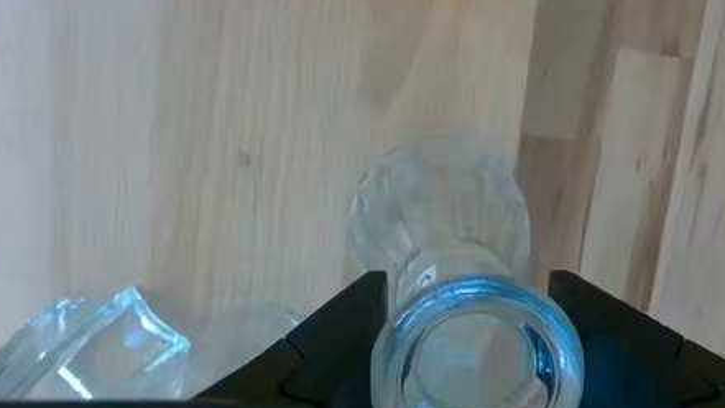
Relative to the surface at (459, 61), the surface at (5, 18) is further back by 47 mm.
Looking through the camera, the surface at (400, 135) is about 230 mm away.
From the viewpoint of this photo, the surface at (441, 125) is 229 mm away.
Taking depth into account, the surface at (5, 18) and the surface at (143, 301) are 151 mm apart.
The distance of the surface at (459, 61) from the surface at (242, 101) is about 93 mm.
